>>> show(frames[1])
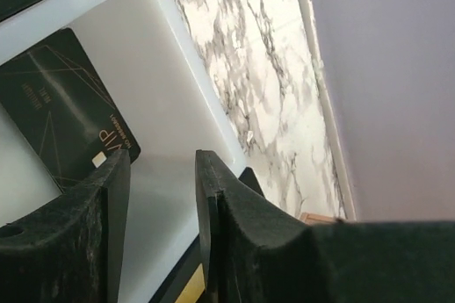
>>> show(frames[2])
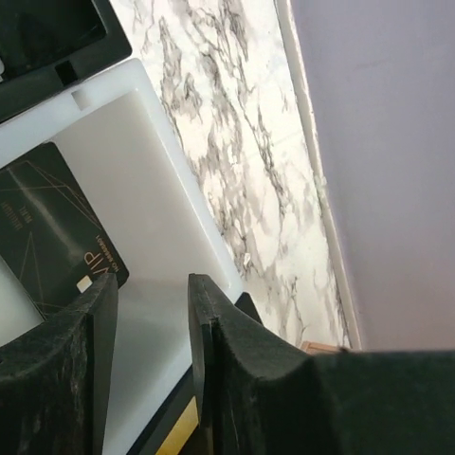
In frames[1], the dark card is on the left.
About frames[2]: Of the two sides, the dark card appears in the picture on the left.
